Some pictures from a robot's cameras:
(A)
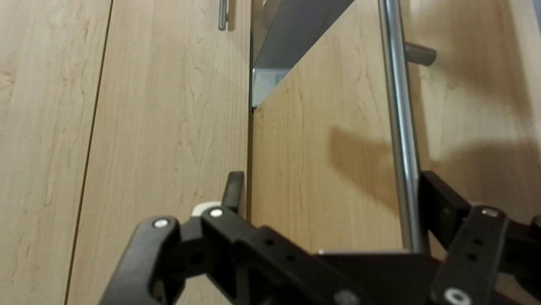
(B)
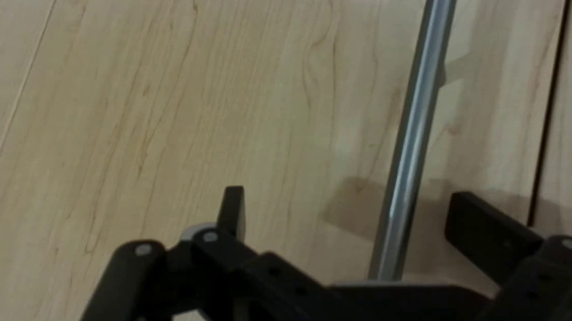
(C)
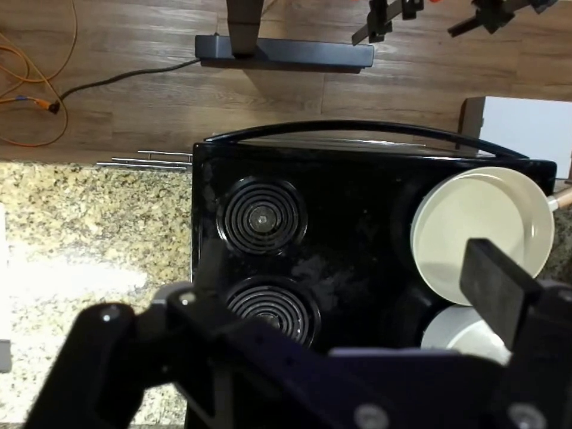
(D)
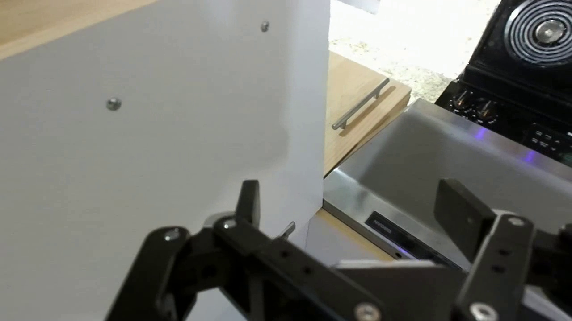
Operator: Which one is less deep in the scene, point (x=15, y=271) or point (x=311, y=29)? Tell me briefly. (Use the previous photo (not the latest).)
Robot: Point (x=15, y=271), I think.
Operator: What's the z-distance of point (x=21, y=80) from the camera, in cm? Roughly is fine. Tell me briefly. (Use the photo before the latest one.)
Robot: Estimated at 154 centimeters.
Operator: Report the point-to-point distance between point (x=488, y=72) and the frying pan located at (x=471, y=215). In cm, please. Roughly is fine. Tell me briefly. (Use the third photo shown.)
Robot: Straight line: 102 centimeters.
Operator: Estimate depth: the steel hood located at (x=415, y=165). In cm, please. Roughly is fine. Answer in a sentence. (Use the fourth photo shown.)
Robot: The depth is 50 centimeters.
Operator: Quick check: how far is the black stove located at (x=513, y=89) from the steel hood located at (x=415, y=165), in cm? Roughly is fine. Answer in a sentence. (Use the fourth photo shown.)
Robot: I get 81 centimeters.
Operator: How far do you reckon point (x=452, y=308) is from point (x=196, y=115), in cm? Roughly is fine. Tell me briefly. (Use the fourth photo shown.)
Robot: About 21 centimeters, straight-line.
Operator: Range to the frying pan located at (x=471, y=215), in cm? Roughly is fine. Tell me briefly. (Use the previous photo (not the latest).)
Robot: Roughly 93 centimeters.
